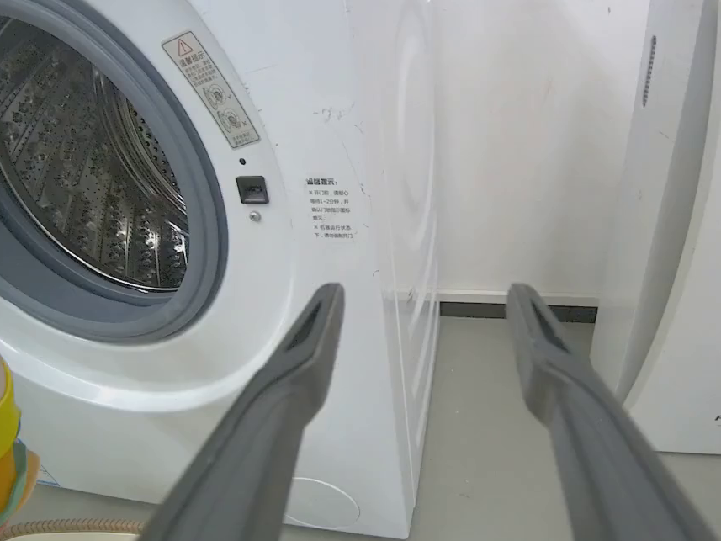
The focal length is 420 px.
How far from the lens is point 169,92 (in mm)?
322

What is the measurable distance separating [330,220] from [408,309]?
0.630 feet

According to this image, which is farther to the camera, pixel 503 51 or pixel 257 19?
pixel 503 51

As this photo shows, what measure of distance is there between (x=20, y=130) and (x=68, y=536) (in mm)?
549

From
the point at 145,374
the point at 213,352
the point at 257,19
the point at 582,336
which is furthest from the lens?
the point at 582,336

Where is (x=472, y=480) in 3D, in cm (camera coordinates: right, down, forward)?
(16.8, 31.8, 60.4)

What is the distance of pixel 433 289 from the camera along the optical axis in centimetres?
79.5

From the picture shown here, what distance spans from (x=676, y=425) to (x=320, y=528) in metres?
0.53

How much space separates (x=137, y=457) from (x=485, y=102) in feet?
2.45

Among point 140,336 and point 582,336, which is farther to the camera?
point 582,336

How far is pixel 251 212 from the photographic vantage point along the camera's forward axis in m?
0.35

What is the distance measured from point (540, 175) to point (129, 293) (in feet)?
2.23

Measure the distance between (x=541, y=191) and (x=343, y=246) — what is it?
0.58 meters

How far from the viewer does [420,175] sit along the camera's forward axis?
1.788ft

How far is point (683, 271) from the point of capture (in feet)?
1.36

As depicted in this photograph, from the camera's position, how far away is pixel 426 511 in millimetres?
576

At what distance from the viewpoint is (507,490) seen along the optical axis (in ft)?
1.90

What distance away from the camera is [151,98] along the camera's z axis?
32.2 cm

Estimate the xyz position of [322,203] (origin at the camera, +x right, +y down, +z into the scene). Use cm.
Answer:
(-2.7, -4.9, 30.7)

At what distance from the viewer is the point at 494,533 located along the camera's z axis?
53.2 centimetres

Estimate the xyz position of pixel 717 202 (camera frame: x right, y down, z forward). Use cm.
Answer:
(35.4, -6.9, 36.4)

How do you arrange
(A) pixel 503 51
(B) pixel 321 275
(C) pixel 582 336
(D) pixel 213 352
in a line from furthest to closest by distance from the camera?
(C) pixel 582 336 > (A) pixel 503 51 > (D) pixel 213 352 > (B) pixel 321 275
